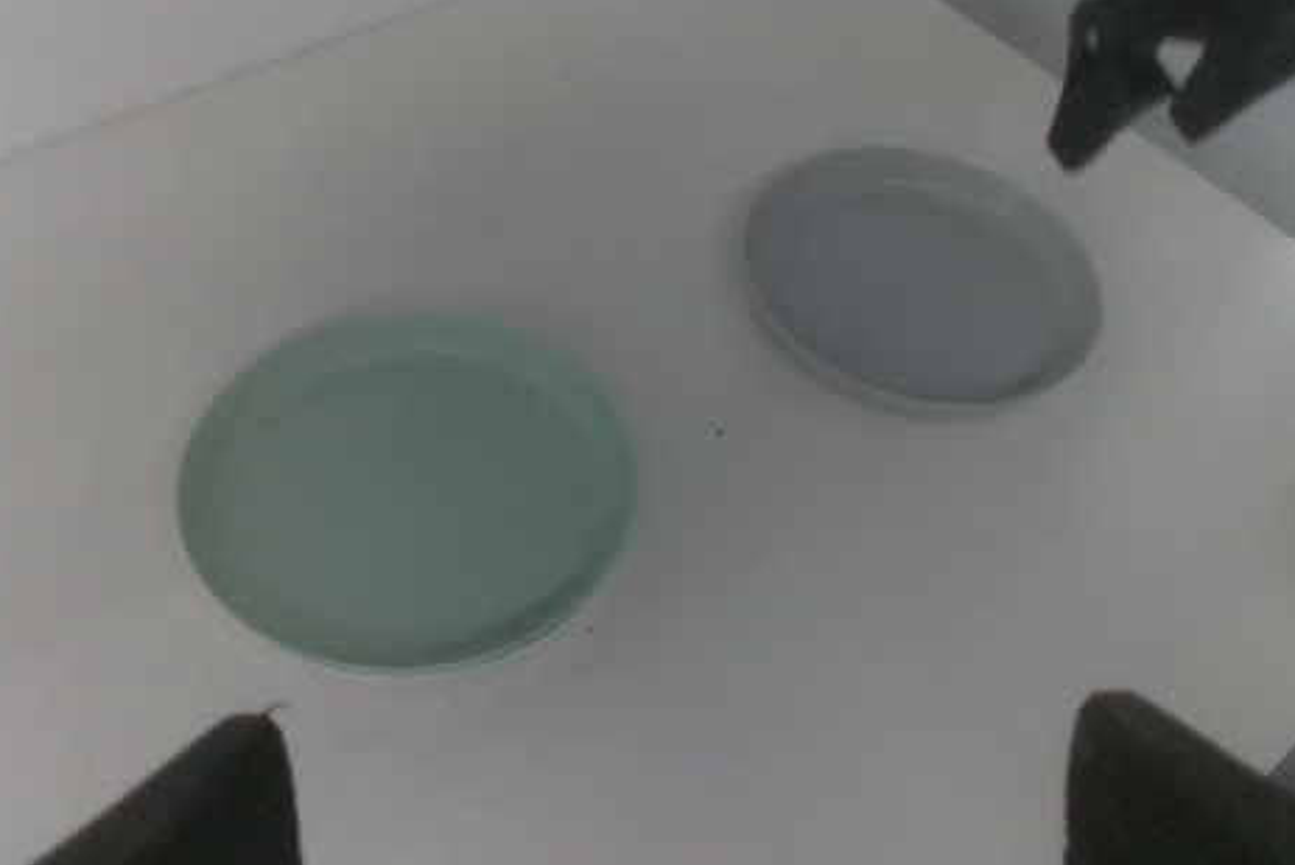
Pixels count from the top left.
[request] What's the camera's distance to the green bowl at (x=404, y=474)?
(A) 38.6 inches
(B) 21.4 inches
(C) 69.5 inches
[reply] (B)
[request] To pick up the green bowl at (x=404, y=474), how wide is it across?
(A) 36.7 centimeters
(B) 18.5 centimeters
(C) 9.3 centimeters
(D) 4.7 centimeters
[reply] (B)
